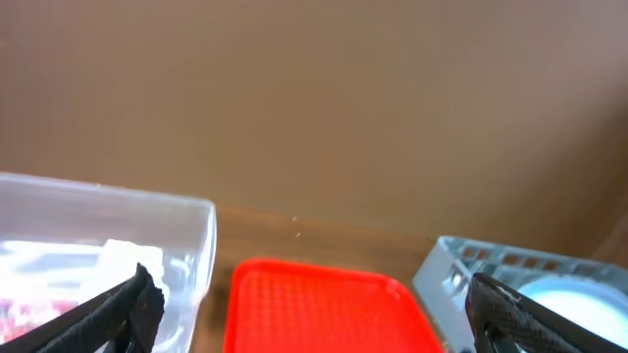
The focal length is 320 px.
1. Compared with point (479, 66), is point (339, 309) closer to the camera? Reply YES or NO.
YES
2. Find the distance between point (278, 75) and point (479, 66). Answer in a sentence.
Measured point to point, point (278, 75) and point (479, 66) are 38.4 cm apart.
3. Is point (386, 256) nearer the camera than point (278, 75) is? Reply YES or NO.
NO
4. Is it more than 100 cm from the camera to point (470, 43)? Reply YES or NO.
NO
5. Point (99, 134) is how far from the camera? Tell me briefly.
The camera's distance to point (99, 134) comes out to 54.7 cm.
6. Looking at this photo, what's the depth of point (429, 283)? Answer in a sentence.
From the look of it, point (429, 283) is 52.9 cm from the camera.
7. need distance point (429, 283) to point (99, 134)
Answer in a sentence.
A string stretched from point (429, 283) to point (99, 134) would measure 61.8 cm.
